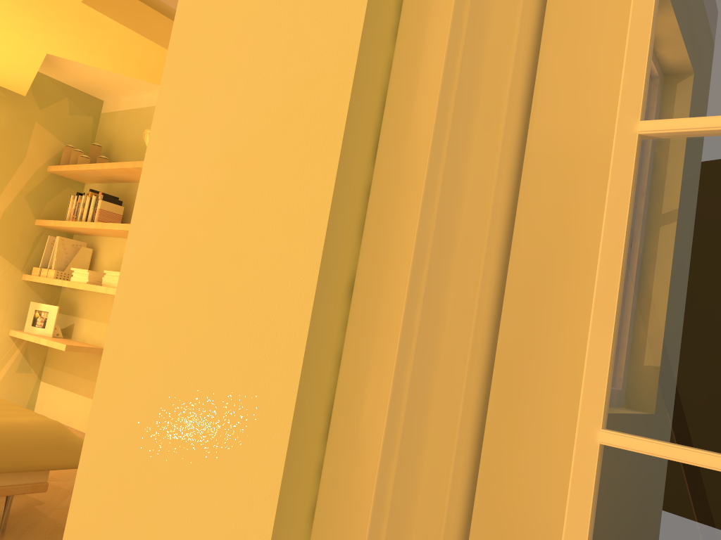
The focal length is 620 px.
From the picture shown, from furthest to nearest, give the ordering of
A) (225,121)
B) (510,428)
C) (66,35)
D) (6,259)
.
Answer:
(6,259), (66,35), (225,121), (510,428)

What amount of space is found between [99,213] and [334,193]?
3.89 metres

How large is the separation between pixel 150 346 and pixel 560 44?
610mm

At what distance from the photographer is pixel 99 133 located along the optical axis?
15.7 feet

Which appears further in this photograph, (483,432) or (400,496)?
(483,432)

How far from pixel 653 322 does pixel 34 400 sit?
4843 millimetres

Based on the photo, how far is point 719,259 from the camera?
61 centimetres

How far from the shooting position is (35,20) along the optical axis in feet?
9.78

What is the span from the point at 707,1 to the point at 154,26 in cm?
284

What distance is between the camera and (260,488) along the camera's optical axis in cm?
62

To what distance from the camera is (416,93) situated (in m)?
0.68

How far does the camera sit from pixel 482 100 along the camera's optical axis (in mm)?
729

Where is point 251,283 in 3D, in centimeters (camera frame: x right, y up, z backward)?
(-12, -1, -68)

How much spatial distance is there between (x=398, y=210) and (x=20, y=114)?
4517mm

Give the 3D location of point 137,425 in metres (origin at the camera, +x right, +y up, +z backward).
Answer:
(-0.27, -0.19, -0.75)

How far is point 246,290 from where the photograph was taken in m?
0.69

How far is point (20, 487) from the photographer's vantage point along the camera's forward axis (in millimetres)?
2227

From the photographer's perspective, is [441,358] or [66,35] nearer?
[441,358]

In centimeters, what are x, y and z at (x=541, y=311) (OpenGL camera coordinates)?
(20, -5, -68)

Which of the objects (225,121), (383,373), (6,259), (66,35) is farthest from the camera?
(6,259)

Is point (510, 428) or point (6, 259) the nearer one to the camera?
point (510, 428)

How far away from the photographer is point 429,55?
2.22 feet

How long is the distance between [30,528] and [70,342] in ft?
6.47
